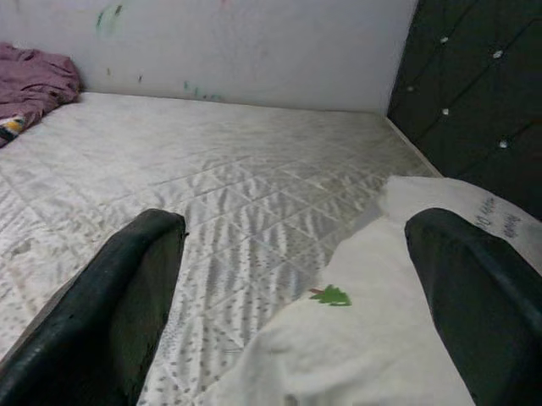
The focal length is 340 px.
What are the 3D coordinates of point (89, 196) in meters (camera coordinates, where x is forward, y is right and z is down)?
(0.766, -0.406, -0.007)

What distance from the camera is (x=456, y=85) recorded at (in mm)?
956

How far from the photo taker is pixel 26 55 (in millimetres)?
1230

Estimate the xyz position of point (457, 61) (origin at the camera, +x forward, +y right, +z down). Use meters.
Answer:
(0.952, 0.520, -0.386)

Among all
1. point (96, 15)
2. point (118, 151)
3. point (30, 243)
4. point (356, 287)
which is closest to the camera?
point (356, 287)

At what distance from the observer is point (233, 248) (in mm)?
668

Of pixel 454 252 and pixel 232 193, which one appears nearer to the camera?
pixel 454 252

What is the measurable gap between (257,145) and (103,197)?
1.540 ft

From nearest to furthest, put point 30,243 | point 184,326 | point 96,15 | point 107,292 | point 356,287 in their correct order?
point 107,292 → point 356,287 → point 184,326 → point 30,243 → point 96,15

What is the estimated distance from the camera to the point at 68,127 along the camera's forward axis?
1.05 metres

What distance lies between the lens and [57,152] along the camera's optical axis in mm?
914

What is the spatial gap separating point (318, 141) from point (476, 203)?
60.9 centimetres

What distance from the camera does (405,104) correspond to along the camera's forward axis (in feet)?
4.06

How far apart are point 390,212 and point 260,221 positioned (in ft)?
0.93

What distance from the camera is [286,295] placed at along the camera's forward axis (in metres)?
0.58

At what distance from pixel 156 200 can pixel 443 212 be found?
74.3 centimetres

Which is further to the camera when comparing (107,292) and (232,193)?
(232,193)

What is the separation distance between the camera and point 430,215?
97mm

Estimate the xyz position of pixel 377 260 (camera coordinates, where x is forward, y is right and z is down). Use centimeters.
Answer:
(46.5, 14.4, 8.3)

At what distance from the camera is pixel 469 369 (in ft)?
0.25

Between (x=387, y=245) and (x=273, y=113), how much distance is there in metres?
0.92

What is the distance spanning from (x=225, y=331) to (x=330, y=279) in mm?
182

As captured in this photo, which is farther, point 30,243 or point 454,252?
point 30,243
